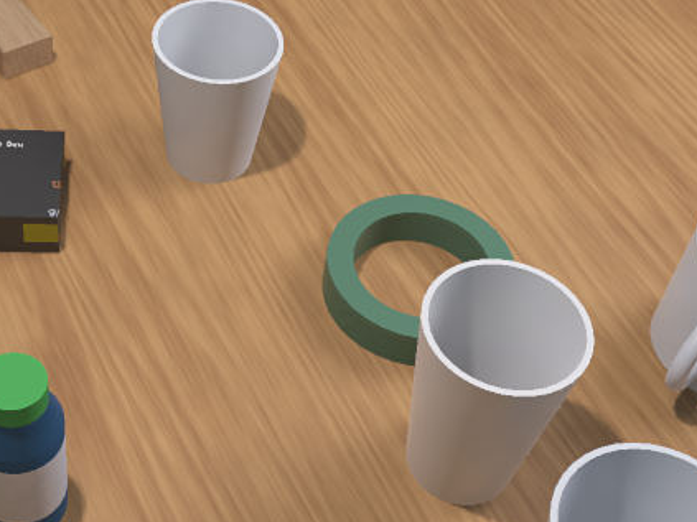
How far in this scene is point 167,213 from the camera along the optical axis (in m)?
0.762

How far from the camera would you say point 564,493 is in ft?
1.872

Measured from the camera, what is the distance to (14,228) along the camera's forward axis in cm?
71.2

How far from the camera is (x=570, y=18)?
3.059ft

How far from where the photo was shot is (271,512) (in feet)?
2.111

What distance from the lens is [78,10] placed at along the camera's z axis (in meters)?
0.870
